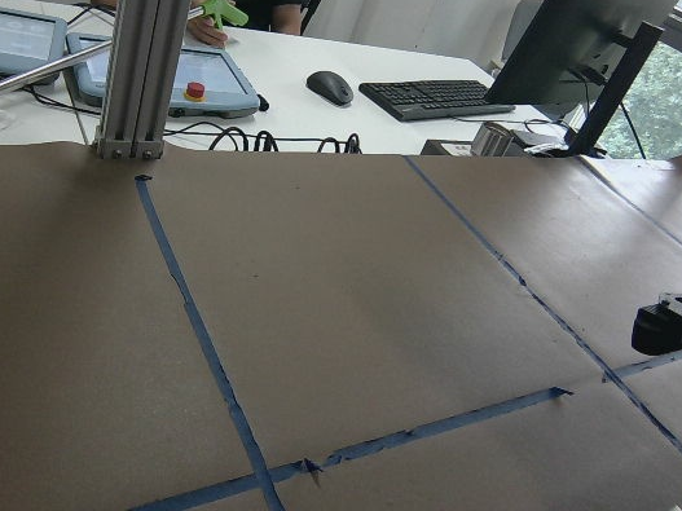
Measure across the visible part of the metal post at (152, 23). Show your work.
Physical span: about 6.1 cm
Edge pixels: (118, 18), (184, 28)
Apparent span = sqrt((184 - 118)^2 + (28 - 18)^2) = 67 px
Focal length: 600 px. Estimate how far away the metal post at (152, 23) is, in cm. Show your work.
Depth = focal length * physical span / apparent span = 600 * 6.1 / 67 = 54.6 cm
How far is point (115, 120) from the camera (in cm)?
60.8
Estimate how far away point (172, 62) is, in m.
0.596
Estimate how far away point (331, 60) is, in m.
1.408
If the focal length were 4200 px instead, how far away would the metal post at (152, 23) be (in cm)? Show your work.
Depth = focal length * physical span / apparent span = 4200 * 6.1 / 67 = 382.4 cm
